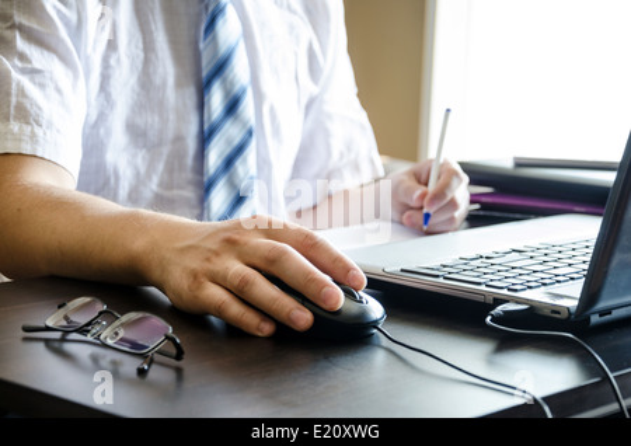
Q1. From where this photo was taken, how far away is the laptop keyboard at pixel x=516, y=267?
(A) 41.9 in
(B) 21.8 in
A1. A

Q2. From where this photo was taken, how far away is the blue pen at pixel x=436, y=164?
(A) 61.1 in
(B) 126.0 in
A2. A

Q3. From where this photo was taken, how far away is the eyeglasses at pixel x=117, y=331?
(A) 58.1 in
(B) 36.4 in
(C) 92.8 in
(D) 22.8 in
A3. B

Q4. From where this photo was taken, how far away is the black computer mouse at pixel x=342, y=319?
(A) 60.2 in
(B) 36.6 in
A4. B

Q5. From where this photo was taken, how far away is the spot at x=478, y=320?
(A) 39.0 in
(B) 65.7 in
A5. A

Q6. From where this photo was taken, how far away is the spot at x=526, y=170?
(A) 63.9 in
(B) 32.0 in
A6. A

